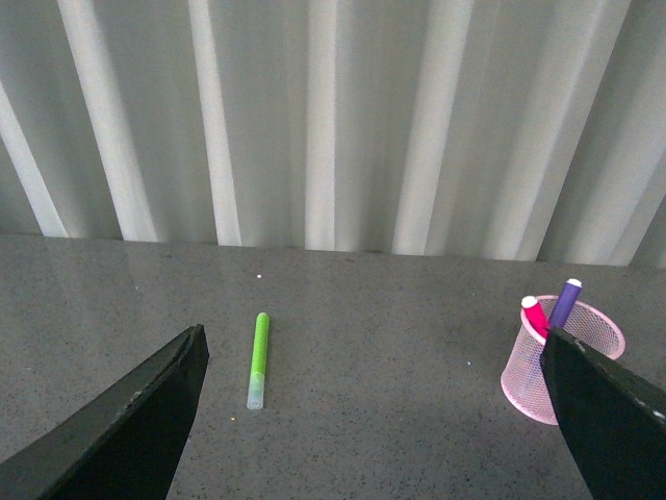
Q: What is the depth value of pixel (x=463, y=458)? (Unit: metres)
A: 0.374 metres
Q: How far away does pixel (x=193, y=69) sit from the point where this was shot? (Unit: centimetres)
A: 55.3 centimetres
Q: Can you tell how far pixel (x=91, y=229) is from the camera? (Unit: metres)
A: 0.695 metres
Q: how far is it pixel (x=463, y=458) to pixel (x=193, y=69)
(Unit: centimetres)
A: 56.0 centimetres
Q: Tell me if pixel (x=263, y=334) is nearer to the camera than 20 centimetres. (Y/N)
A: N
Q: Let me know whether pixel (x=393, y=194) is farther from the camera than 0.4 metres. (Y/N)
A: Y
